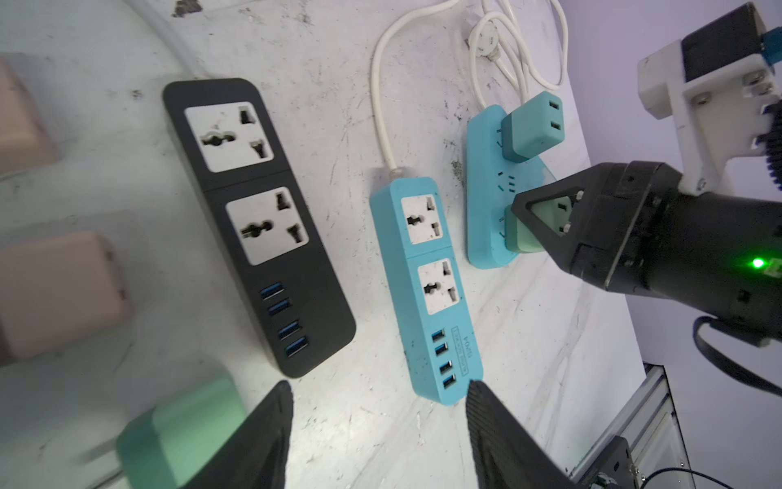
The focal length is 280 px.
Is the teal socket block at 533,126 past the 0.2m mark from the gripper's fingertips when measured in a straight line?
a) No
b) Yes
b
To reach the teal socket block at 533,126, which way would the socket strip at 237,167 need to slide across the image, right or left?
a) left
b) right
b
i need to know: does the socket strip at 237,167 go farther from the camera or closer to the camera when it's moved to the teal socket block at 533,126?
a) closer
b) farther
b
